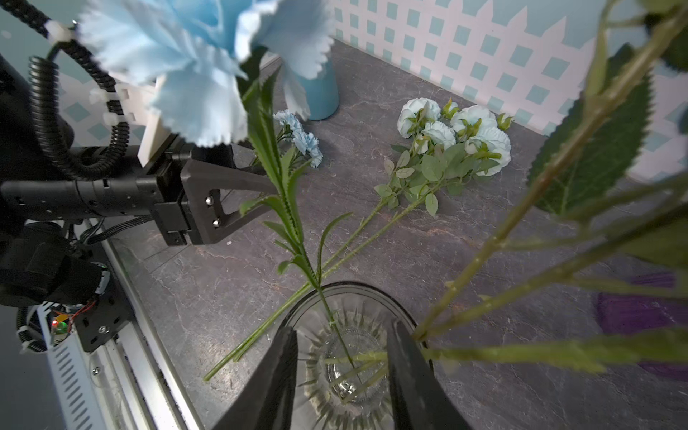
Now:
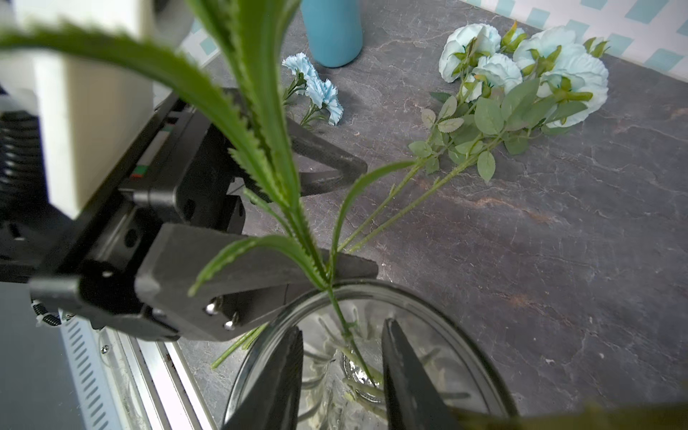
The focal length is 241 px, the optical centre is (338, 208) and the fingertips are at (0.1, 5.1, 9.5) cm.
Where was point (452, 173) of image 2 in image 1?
[407, 209]
